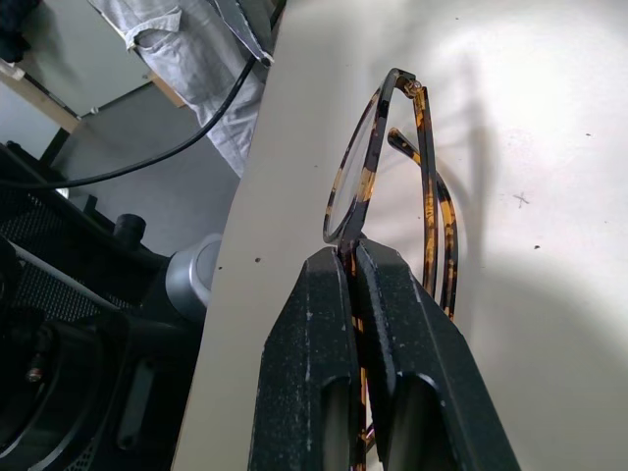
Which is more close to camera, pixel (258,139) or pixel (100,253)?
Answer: It's pixel (258,139).
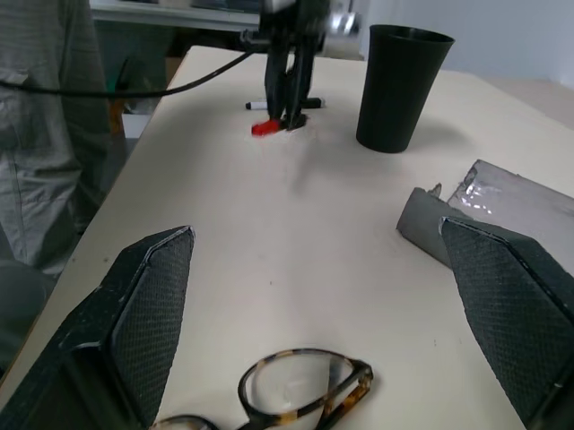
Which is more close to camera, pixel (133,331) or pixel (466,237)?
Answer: It's pixel (133,331).
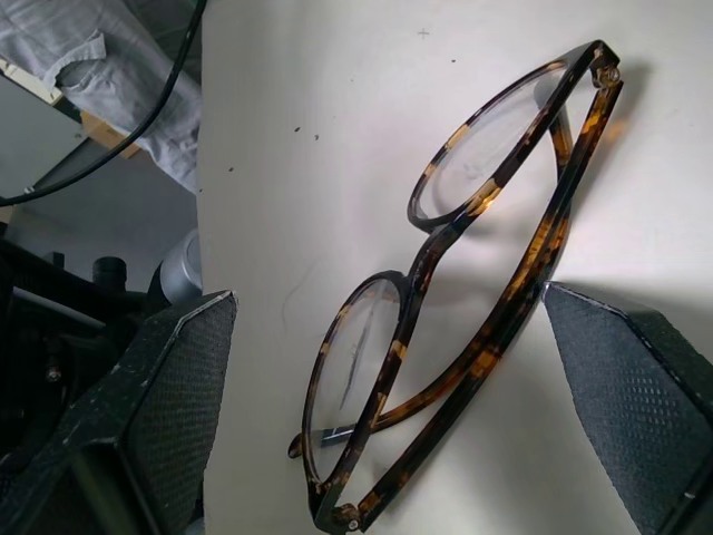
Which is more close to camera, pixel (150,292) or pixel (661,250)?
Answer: It's pixel (661,250).
